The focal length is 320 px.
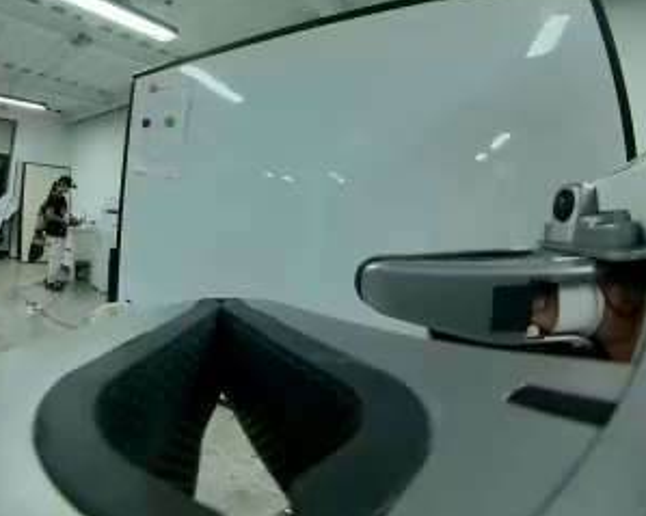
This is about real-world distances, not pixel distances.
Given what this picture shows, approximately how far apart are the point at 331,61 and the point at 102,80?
14.565ft

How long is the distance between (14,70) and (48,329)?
10.998ft

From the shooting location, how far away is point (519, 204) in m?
0.550

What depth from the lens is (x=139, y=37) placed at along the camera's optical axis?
7.580 feet

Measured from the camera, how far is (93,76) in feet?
10.203

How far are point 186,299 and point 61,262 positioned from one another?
434.9cm

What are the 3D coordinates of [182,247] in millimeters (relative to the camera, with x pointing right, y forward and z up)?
(-352, 796, 14)

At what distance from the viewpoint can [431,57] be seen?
21.59 inches

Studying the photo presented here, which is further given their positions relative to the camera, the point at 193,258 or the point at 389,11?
the point at 193,258

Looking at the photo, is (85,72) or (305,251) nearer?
(305,251)

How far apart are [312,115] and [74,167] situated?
18.498ft

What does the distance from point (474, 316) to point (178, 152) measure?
0.819 m

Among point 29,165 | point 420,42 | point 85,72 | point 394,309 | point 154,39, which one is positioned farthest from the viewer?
point 29,165

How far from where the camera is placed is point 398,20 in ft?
1.810

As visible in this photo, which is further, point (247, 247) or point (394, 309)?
point (247, 247)

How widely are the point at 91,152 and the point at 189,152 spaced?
4.940 metres

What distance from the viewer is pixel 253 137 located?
2.261 feet

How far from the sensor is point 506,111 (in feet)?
1.733

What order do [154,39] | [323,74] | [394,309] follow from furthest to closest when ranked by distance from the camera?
[154,39] → [323,74] → [394,309]

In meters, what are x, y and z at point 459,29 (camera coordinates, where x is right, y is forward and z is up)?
(0.285, 0.522, 0.396)

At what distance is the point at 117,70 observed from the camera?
3031mm

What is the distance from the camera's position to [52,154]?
405.6cm

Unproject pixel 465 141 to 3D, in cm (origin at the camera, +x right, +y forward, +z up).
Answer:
(25.8, 56.0, 18.7)
